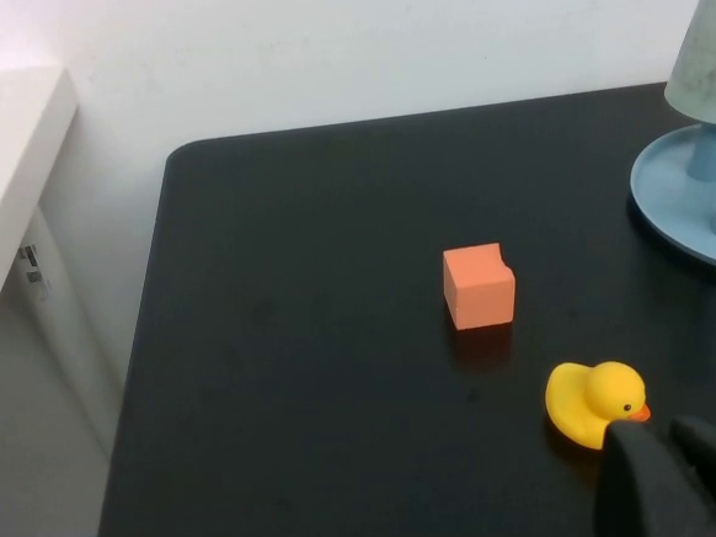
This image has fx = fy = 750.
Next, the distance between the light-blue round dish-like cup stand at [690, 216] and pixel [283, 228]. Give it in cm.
roughly 31.4 cm

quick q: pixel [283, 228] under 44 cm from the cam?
nope

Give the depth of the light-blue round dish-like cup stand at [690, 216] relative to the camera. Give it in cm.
roughly 56.6 cm

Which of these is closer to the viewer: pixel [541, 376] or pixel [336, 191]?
pixel [541, 376]

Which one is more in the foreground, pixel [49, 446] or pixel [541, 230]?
pixel [541, 230]

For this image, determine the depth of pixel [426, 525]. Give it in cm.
roughly 38.5 cm

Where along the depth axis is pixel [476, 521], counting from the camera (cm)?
roughly 38.4 cm

